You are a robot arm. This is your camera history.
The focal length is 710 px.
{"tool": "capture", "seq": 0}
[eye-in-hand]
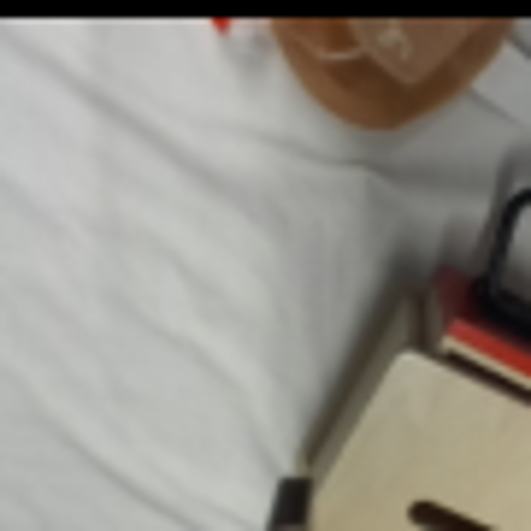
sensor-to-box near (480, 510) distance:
13.3 inches
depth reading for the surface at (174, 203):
17.2 inches
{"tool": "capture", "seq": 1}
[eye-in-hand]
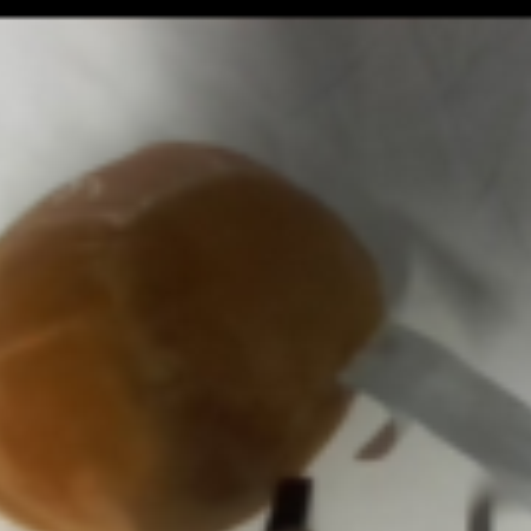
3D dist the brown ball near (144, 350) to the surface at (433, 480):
5.0 inches
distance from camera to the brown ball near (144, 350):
5.7 inches
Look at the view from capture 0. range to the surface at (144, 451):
19.4 inches
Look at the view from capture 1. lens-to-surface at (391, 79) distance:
8.4 inches
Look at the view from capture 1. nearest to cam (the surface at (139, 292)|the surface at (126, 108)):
the surface at (139, 292)
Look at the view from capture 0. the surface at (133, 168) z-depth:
17.2 inches
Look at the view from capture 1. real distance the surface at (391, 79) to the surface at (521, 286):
2.8 inches
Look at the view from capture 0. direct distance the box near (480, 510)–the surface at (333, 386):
5.5 inches
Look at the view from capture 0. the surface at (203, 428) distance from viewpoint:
18.8 inches
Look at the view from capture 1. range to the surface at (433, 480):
8.9 inches
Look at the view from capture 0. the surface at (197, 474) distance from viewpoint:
19.3 inches
